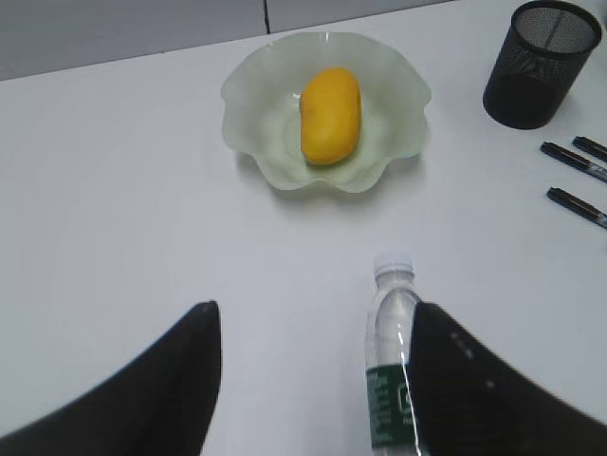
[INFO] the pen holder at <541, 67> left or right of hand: right
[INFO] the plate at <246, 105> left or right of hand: left
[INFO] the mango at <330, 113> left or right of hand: right
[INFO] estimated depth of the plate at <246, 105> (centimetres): 49
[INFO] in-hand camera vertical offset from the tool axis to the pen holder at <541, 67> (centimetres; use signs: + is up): +4
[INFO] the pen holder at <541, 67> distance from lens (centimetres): 44
